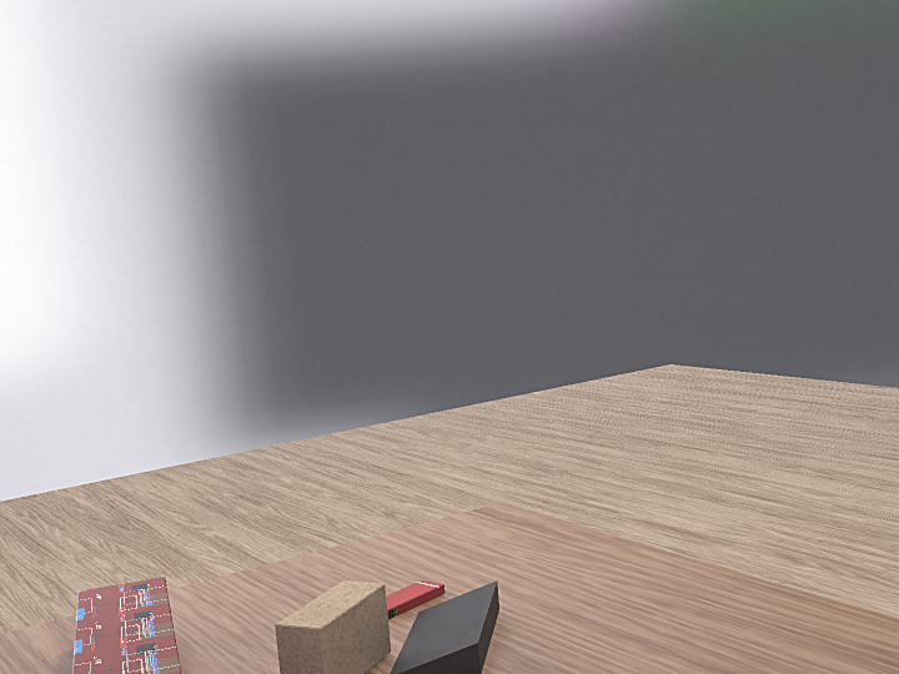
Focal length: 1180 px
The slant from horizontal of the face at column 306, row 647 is 90°.
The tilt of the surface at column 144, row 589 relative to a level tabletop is 0°.
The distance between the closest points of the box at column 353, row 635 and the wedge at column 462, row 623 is 0.6 cm.
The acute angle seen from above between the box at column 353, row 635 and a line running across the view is 65°.
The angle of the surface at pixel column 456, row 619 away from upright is 70°.
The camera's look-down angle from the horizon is 7°.
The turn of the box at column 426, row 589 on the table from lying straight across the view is 49°.
